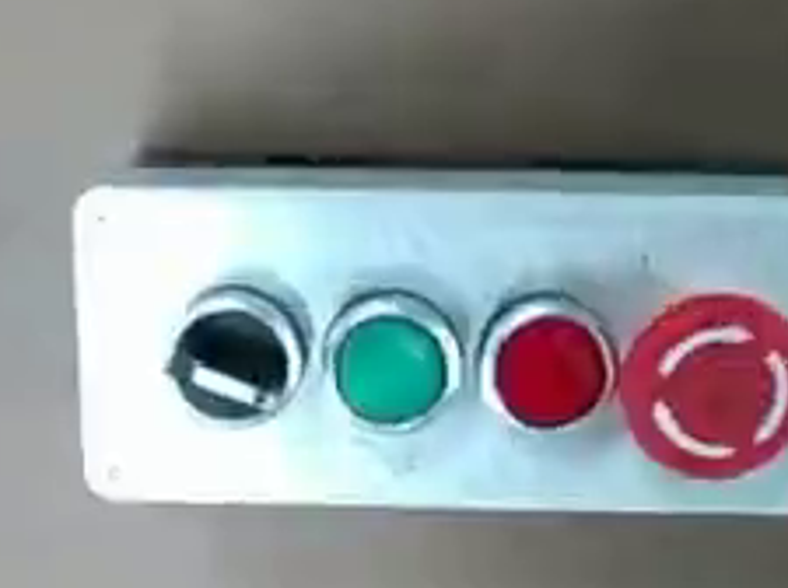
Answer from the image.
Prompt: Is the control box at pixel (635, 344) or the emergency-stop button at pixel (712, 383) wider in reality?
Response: control box

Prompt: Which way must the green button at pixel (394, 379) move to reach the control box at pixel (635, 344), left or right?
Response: right

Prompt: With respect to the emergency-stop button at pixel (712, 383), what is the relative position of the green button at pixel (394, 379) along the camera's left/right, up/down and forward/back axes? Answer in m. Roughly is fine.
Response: left 0.06, up 0.00, forward 0.01

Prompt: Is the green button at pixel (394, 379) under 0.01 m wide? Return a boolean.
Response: false

